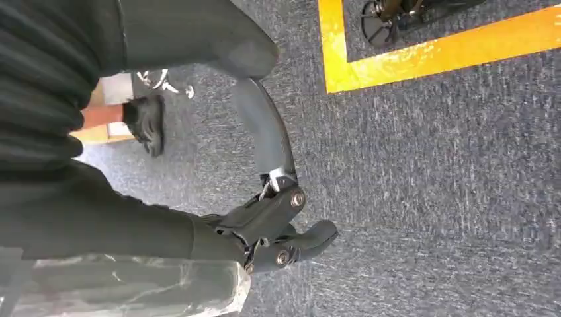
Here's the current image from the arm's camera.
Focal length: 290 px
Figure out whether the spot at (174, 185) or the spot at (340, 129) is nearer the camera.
the spot at (340, 129)
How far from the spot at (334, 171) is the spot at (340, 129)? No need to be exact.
roughly 0.10 m
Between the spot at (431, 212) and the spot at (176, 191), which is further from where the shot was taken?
the spot at (176, 191)
